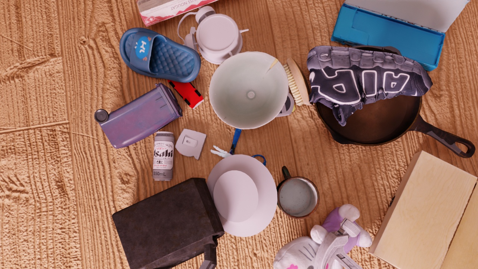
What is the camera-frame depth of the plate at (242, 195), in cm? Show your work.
Opposite edges: (242, 154), (242, 237)
Real size across the line of sight ≈ 17.3 cm
Size in pixels = 237 - 154 = 83 px
Focal length ≈ 340 px
Distance = focal length × real size / size in pixels = 340 × 17.3 / 83 = 70.9 cm
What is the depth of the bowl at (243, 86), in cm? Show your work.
Opposite edges: (208, 90), (288, 90)
Real size across the line of sight ≈ 17.8 cm
Size in pixels = 288 - 208 = 80 px
Distance = focal length × real size / size in pixels = 340 × 17.8 / 80 = 75.7 cm
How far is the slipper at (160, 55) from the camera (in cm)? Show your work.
Opposite edges: (120, 43), (199, 70)
Real size across the line of sight ≈ 18.8 cm
Size in pixels = √((199 - 120)² + (70 - 43)²) = 83 px
Distance = focal length × real size / size in pixels = 340 × 18.8 / 83 = 77.0 cm
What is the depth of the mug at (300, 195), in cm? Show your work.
Opposite edges: (286, 167), (286, 215)
Real size across the line of sight ≈ 10.2 cm
Size in pixels = 215 - 167 = 48 px
Distance = focal length × real size / size in pixels = 340 × 10.2 / 48 = 72.2 cm
